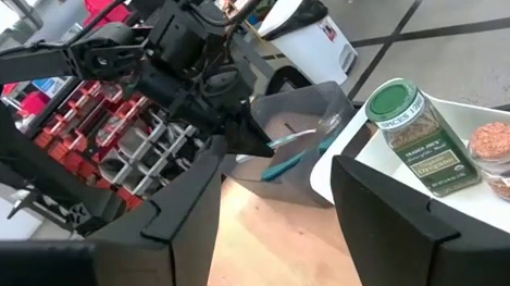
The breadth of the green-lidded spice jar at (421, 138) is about 4.5 centimeters.
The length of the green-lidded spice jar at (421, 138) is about 11.1 centimeters.
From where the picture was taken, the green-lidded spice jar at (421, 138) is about 27.6 centimeters away.
